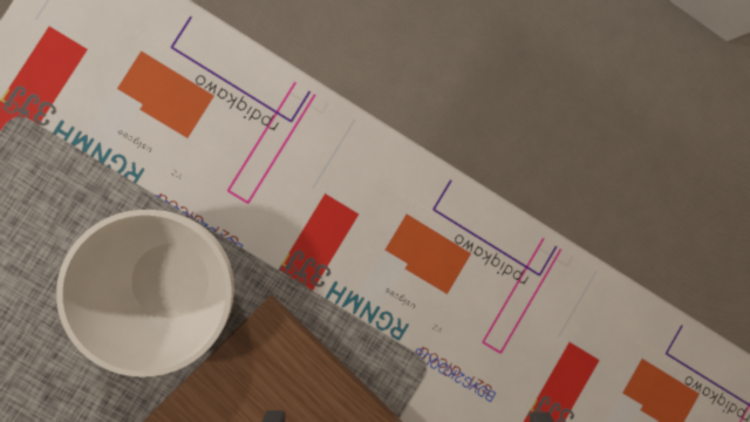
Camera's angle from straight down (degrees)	6°
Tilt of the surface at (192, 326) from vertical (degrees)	40°
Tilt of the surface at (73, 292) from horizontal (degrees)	84°
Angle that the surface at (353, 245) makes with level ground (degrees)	0°
